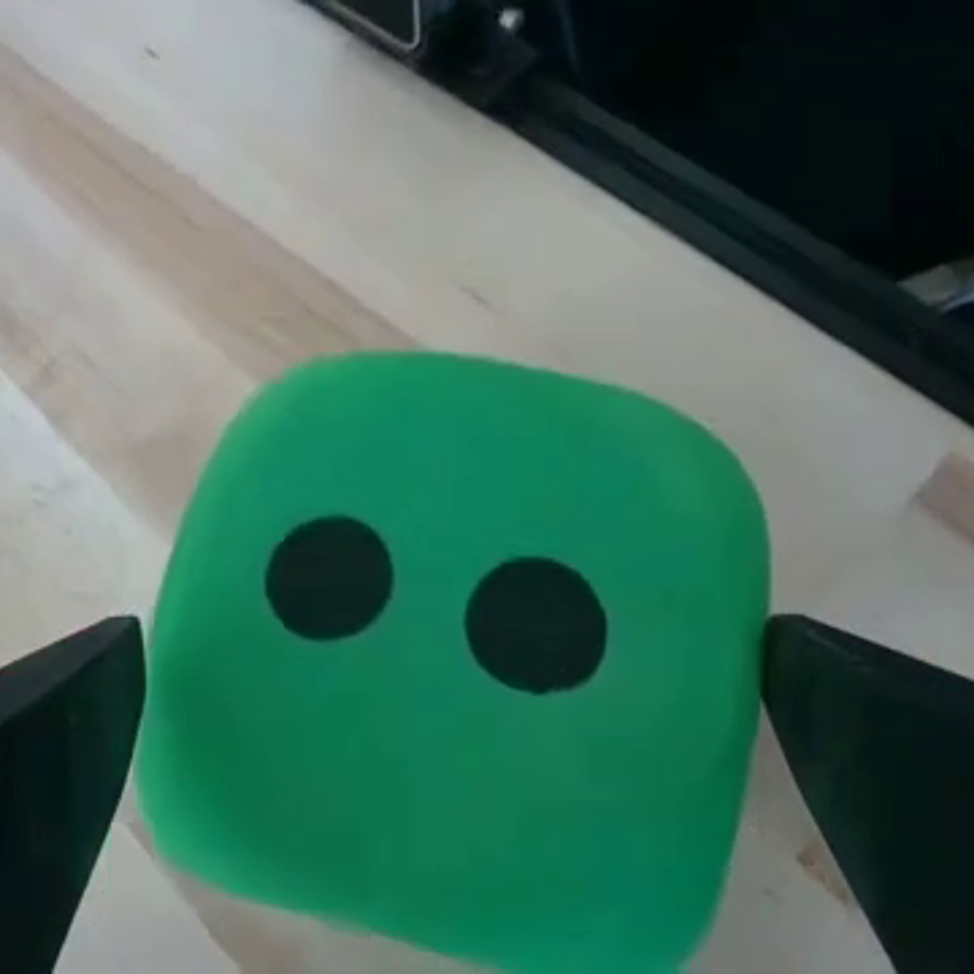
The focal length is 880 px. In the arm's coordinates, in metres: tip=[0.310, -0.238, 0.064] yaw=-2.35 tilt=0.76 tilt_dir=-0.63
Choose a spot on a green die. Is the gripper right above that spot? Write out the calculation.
Green die: pixel (464, 607)
Where the gripper would land: (460, 654)
Gap right in the picture: about 0.001 m
Gap up in the picture: about 0.006 m
Picture right, in the arm's axes = (cos(yaw), sin(yaw)) = (cos(-2.35), sin(-2.35)) = (-0.703, -0.711)
Picture up, in the arm's axes = (-sin(yaw), cos(yaw)) = (0.711, -0.703)
Move = gap right * picture right + gap up * picture up = 0.001 * (-0.703, -0.711) + 0.006 * (0.711, -0.703) = (0.004, -0.005) m
Goal = tip + move = (0.310, -0.238) + (0.004, -0.005) = (0.314, -0.243) m
Distance to move = sqrt(0.004^2 + (-0.005)^2) = 0.006 m
Lined up (within 0.02 m)? 0.006 < 0.02, so yes
